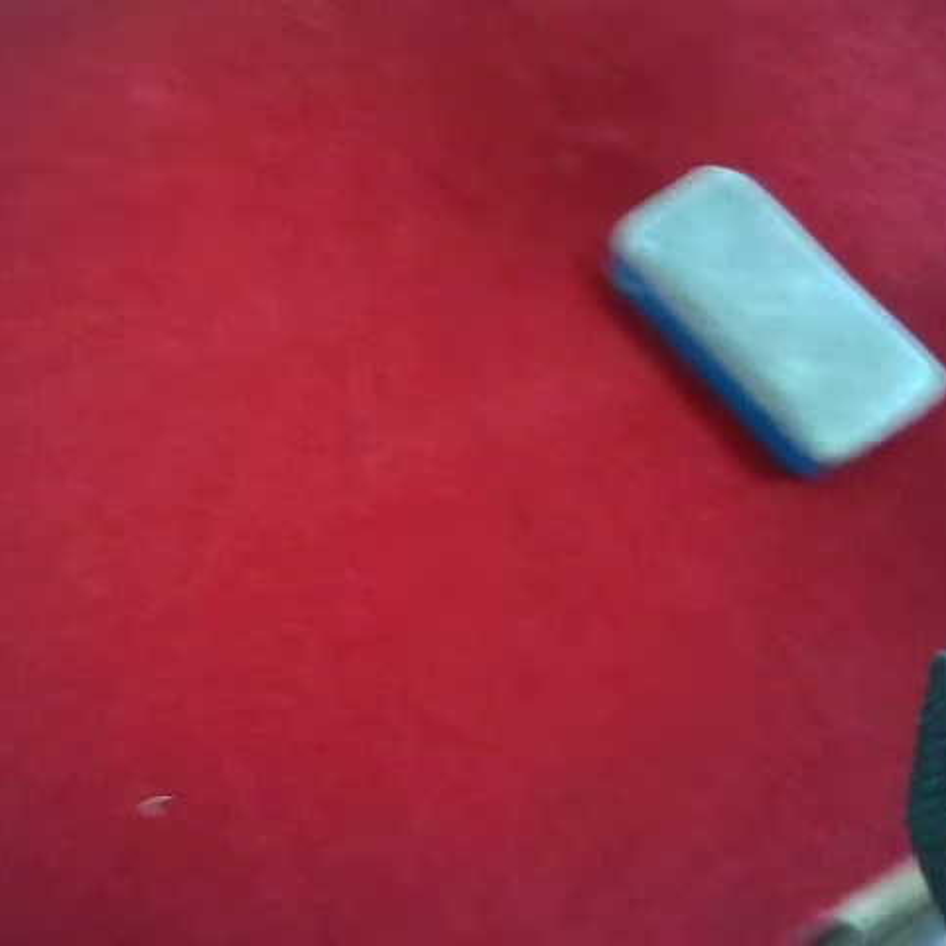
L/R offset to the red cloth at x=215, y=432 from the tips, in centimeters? 5.7 cm left, approximately.
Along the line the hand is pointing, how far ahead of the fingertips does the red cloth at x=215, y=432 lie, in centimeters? Approx. 28.1 cm.
